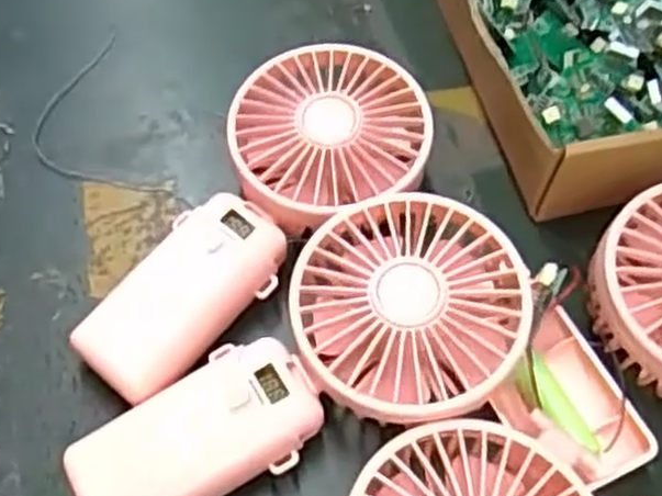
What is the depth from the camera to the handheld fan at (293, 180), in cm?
36.3
